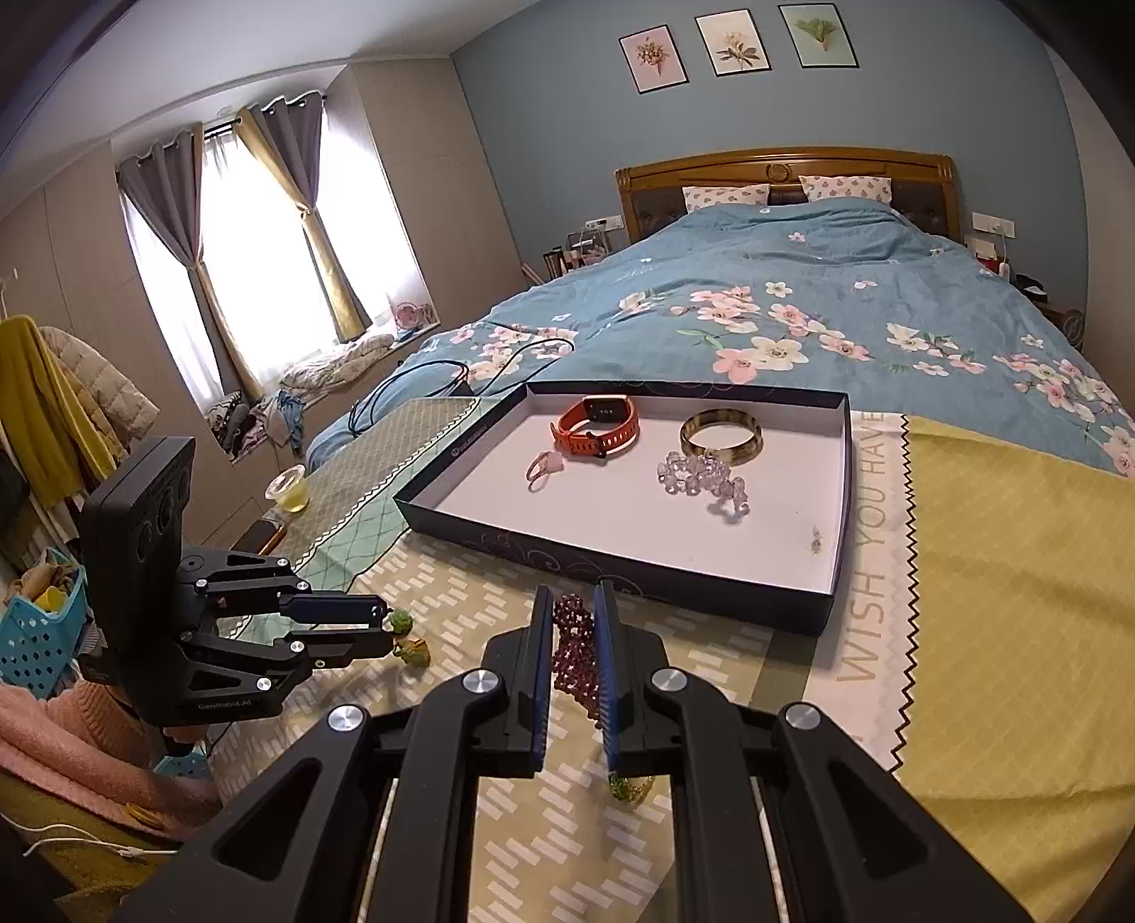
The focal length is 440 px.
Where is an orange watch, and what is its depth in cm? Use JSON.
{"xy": [596, 408], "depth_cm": 36.8}
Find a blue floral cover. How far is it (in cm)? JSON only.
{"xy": [833, 293], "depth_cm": 76.1}
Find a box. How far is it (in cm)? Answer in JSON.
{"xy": [596, 520], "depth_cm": 28.0}
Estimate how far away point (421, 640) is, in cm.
22.3
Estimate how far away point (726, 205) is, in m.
1.579
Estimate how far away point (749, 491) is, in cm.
26.2
